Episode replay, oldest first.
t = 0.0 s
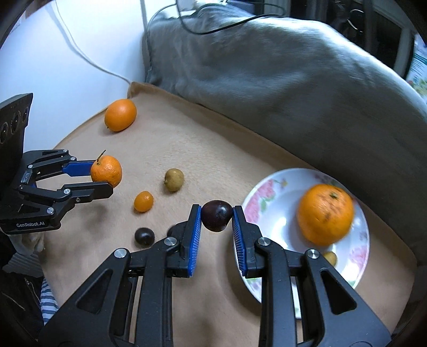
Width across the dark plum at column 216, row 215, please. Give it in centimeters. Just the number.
2.2

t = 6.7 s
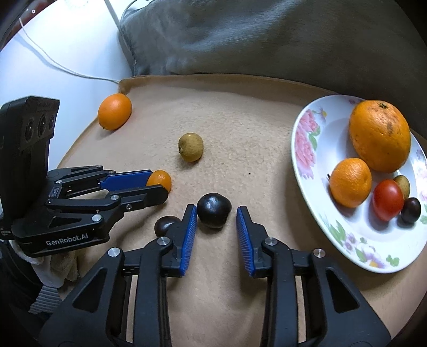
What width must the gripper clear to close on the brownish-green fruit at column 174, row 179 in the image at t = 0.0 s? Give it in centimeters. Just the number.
2.6

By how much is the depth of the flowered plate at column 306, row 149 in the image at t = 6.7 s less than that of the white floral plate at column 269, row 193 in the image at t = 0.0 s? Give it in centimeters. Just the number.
6.7

